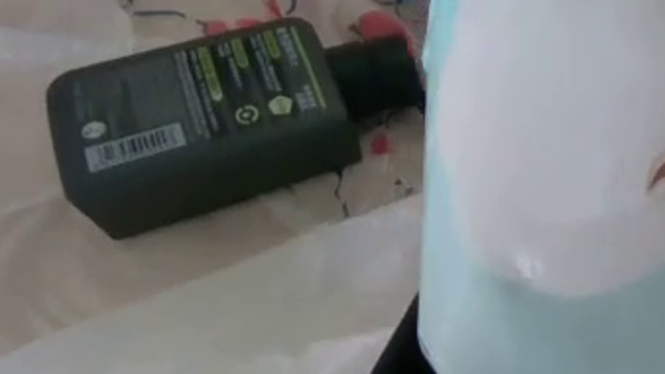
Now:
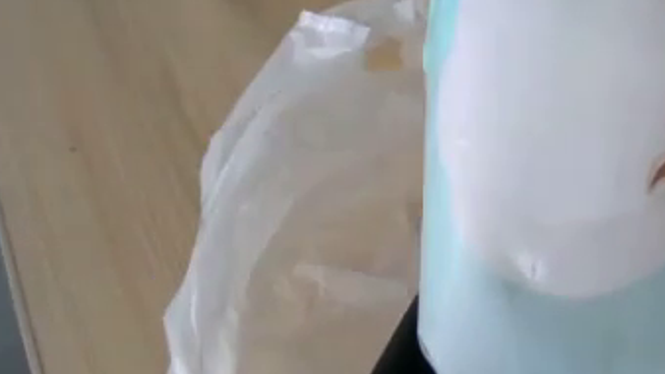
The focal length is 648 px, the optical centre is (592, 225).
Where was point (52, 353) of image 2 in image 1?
out of view
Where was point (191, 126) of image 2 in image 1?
out of view
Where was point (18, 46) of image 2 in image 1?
out of view
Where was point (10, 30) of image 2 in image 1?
out of view
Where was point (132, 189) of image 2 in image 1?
out of view
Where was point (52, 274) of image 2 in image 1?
out of view
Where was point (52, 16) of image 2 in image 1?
out of view
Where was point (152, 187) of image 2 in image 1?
out of view
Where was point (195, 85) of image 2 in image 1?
out of view
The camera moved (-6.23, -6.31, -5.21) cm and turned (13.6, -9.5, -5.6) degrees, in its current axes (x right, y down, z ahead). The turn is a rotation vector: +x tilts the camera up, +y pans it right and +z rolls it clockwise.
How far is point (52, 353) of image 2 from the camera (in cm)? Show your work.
Same point in image 1: out of view, so can't triangulate
Estimated depth: about 36.8 cm
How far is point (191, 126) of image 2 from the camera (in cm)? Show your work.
Same point in image 1: out of view, so can't triangulate
Estimated depth: about 50.7 cm
